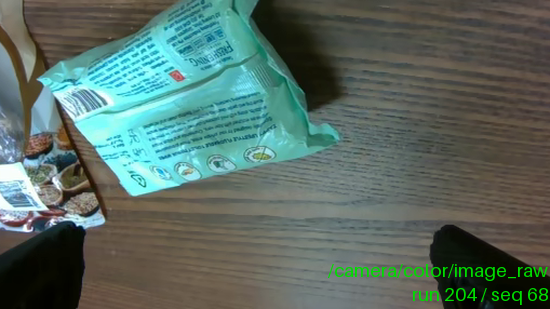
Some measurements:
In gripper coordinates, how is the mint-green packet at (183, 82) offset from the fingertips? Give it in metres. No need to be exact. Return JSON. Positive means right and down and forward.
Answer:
{"right_m": -0.03, "down_m": -0.03, "forward_m": 0.06}
